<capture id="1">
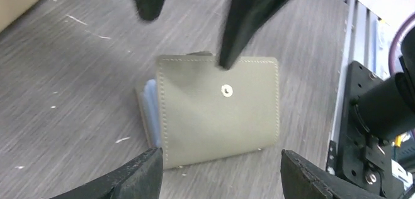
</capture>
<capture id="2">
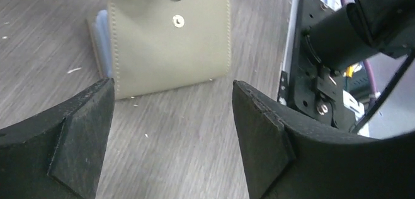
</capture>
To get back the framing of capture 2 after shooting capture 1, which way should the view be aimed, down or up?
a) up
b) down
b

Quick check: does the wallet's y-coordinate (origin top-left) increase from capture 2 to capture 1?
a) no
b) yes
b

